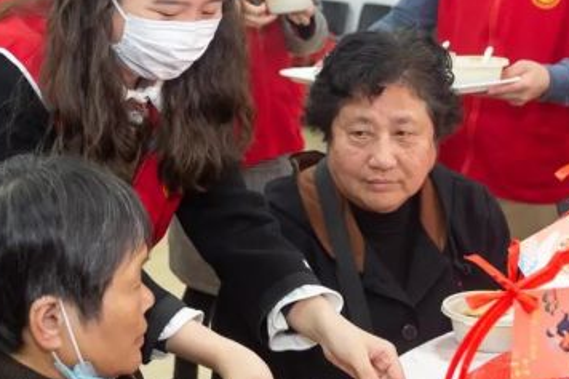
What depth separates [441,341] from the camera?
1.69 metres

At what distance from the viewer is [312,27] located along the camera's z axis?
278 centimetres

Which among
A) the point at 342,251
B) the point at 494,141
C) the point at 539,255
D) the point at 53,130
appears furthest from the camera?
the point at 494,141

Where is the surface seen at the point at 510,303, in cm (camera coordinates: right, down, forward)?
(22, 11, 101)

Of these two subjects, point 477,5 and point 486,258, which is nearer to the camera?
point 486,258

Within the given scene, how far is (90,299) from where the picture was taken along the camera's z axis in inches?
49.9

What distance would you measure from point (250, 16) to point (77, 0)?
45.5 inches

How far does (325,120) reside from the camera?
2.06 m

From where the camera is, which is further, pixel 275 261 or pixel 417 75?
pixel 417 75

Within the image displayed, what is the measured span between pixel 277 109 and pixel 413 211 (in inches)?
31.6

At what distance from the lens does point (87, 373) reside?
1.29 metres

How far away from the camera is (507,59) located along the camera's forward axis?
8.16 feet

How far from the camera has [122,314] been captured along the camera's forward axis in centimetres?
129

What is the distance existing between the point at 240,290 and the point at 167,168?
0.24 metres

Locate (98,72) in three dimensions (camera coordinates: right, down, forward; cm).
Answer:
(-26, -16, 148)

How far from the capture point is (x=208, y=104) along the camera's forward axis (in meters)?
1.67

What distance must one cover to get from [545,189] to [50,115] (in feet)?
5.06

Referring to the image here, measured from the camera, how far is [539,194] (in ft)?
8.66

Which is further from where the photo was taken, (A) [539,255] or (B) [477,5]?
(B) [477,5]

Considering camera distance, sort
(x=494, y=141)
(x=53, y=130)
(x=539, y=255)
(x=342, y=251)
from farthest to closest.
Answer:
(x=494, y=141), (x=342, y=251), (x=53, y=130), (x=539, y=255)

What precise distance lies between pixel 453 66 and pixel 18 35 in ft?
3.51

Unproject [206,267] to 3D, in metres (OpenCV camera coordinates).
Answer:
(-0.21, 0.21, 2.80)

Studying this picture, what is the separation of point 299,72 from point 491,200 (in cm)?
53
